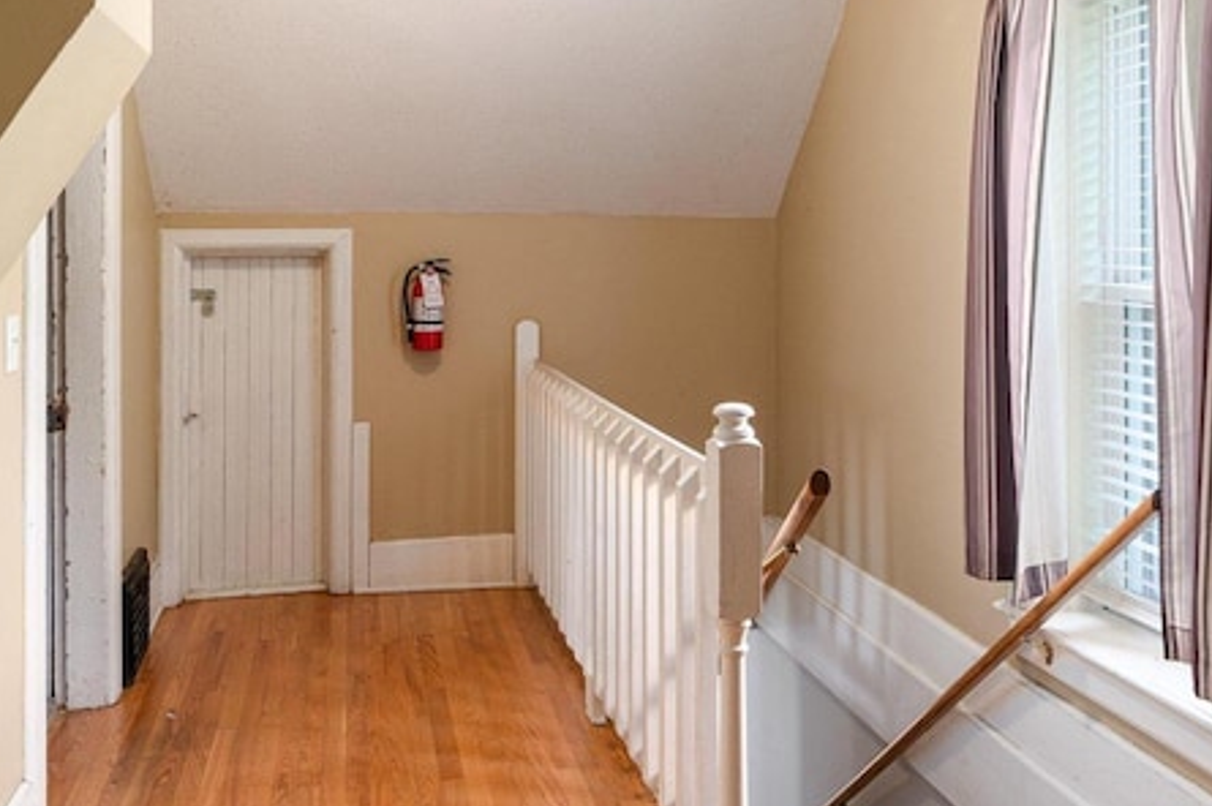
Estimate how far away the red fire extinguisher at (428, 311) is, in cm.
477.7
